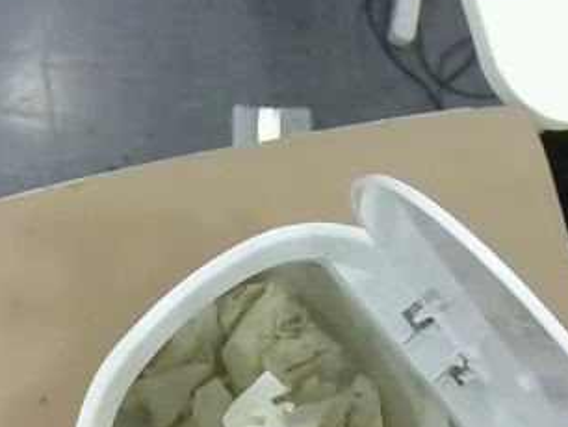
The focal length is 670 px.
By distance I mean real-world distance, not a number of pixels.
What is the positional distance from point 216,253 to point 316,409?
97 mm

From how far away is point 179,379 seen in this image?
0.735ft

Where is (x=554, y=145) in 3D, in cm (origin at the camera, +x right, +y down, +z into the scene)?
(55.9, -15.4, 133.4)

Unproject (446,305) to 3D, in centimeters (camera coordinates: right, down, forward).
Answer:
(4.6, 2.6, 18.6)

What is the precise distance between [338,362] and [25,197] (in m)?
0.166

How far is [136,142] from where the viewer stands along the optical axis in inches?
48.09

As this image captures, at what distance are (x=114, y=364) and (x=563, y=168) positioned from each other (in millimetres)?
1310

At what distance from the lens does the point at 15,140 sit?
116.9 centimetres

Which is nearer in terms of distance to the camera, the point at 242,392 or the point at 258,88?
the point at 242,392

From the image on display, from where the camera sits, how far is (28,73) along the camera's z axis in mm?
1204

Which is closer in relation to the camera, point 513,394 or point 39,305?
point 513,394

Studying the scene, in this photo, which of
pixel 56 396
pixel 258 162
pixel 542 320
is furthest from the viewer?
pixel 258 162

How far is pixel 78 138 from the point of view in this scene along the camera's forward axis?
3.929ft

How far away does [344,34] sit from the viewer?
4.528 ft

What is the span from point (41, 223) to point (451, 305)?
203 mm

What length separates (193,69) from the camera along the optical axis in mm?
1283

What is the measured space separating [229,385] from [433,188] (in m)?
0.178

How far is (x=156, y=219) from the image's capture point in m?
0.320

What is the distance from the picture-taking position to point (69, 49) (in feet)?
4.052

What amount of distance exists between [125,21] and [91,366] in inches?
43.29

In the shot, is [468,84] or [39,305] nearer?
[39,305]

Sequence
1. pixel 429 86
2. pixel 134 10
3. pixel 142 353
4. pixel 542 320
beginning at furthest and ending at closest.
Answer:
1. pixel 429 86
2. pixel 134 10
3. pixel 142 353
4. pixel 542 320

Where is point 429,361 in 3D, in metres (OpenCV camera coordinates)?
(0.046, 0.046, 0.205)
